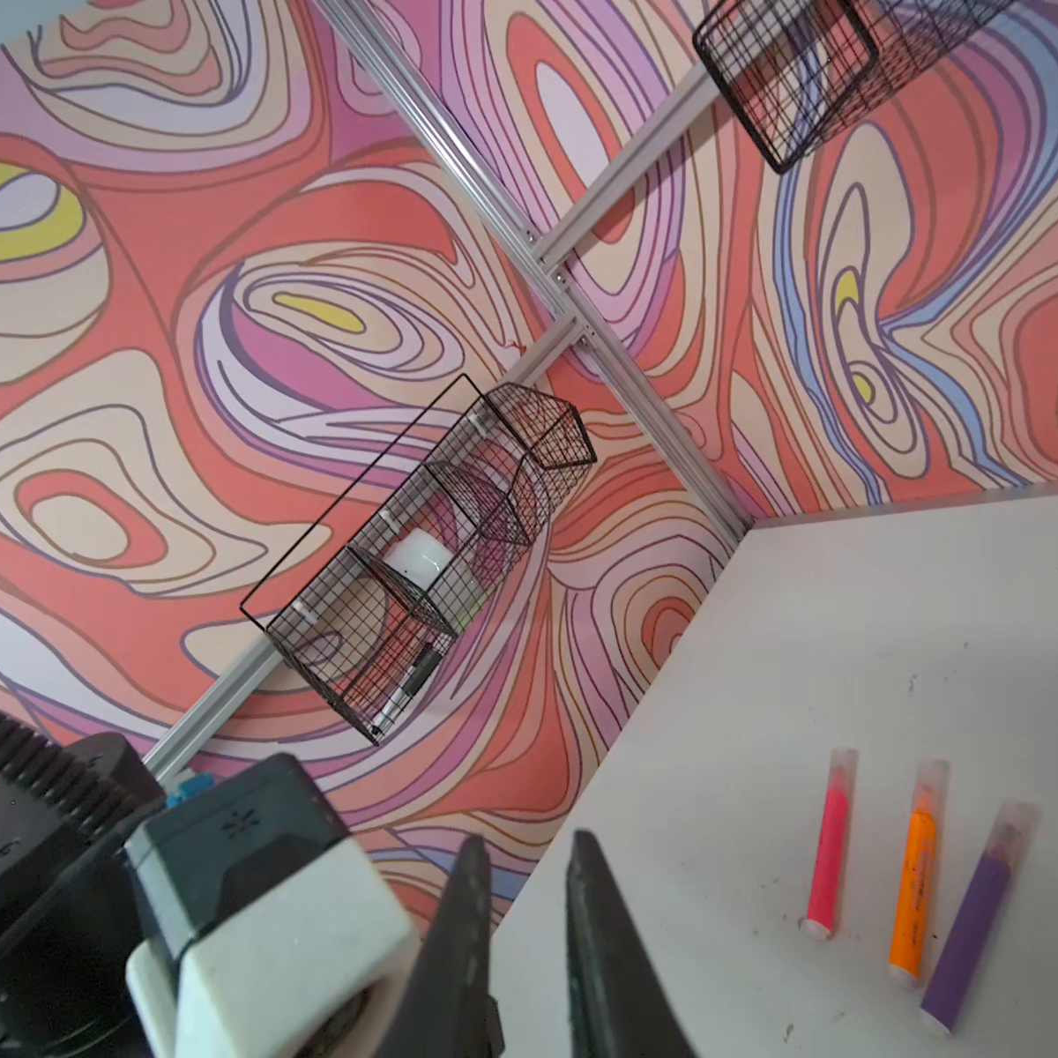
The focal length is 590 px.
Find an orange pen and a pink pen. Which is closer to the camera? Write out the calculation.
Orange pen: pixel (916, 905), depth: about 37.0 cm
Pink pen: pixel (839, 787), depth: about 46.2 cm
Depths: 37.0 < 46.2
Answer: orange pen
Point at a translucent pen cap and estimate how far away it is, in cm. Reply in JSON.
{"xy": [1016, 821], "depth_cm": 36.9}
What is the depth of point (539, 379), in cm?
78.9
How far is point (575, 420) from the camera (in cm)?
65.6
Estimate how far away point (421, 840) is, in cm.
68.4
